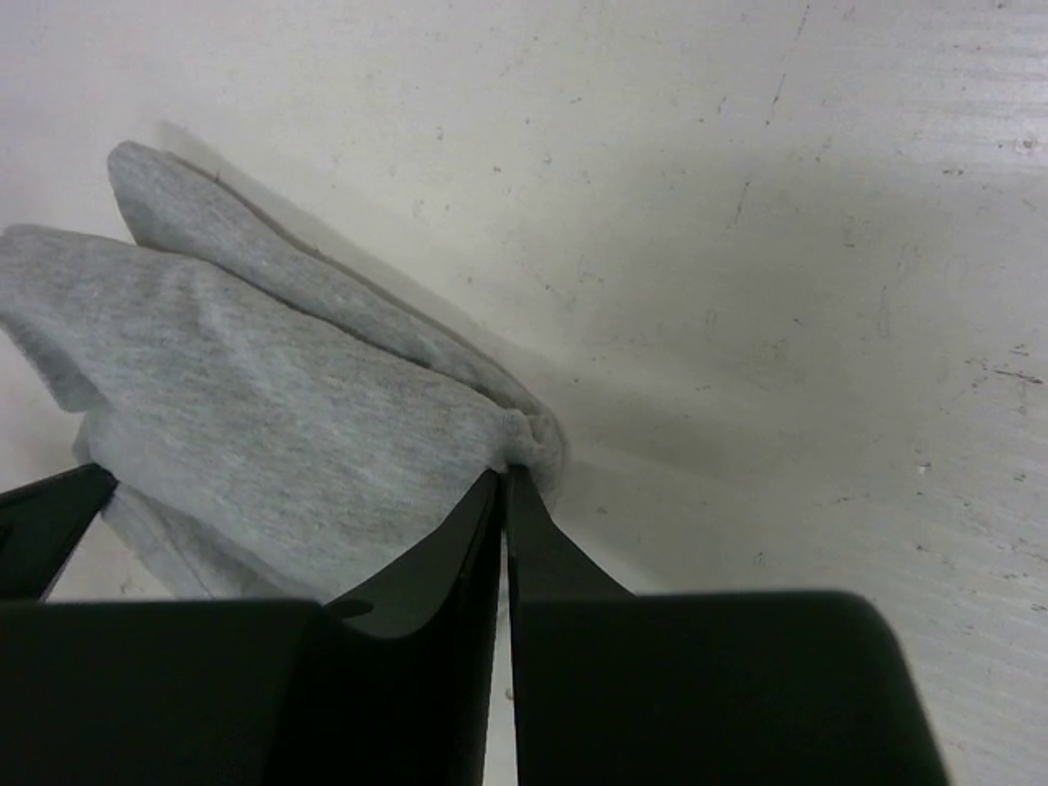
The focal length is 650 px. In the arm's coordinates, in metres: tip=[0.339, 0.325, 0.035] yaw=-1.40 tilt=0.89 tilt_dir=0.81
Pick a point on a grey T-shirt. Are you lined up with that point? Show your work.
Grey T-shirt: at (264, 410)
Where the gripper would land if it went straight down: (538, 467)
Offset right in the picture ≈ -0.078 m
Offset up in the picture ≈ 0.010 m
Picture right, in the arm's axes = (cos(yaw), sin(yaw)) = (cos(-1.40), sin(-1.40)) = (0.170, -0.985)
Picture up, in the arm's axes = (-sin(yaw), cos(yaw)) = (0.985, 0.170)
Move = offset right × picture right + offset up × picture up = -0.078 × (0.170, -0.985) + 0.010 × (0.985, 0.170) = (-0.003, 0.079) m
New position = tip + move = (0.339, 0.325) + (-0.003, 0.079) = (0.336, 0.404) m
Distance to move = √((-0.003)² + 0.079²) = 0.079 m
Lined up (within 0.02 m)? 0.079 ≥ 0.02, so no
